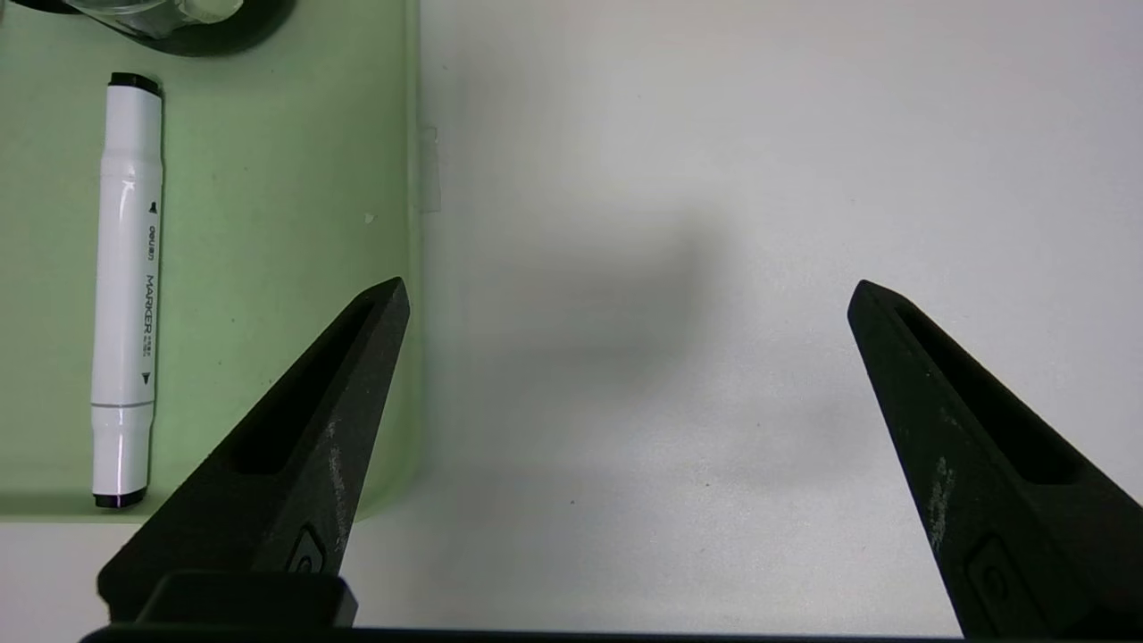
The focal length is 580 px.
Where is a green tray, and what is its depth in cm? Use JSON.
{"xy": [268, 179], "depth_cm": 21.0}
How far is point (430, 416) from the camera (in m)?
0.21
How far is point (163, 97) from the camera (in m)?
0.21
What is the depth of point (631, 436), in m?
0.21
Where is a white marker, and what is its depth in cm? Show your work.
Location: (129, 286)
Edge pixels: (119, 507), (134, 74)
Span in pixels = sqrt((134 - 119)^2 + (507 - 74)^2) = 433 px
Physical span: about 15.1 cm
Distance = focal length * physical span / span in pixels = 580 * 15.1 / 433 = 20.2 cm
